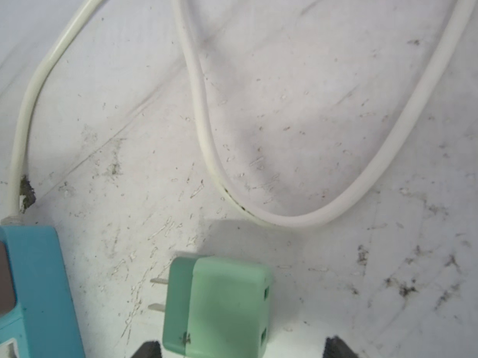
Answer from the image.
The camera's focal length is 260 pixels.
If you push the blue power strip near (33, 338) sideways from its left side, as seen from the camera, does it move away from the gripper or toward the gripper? Toward the gripper
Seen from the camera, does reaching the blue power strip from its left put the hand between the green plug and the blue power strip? No
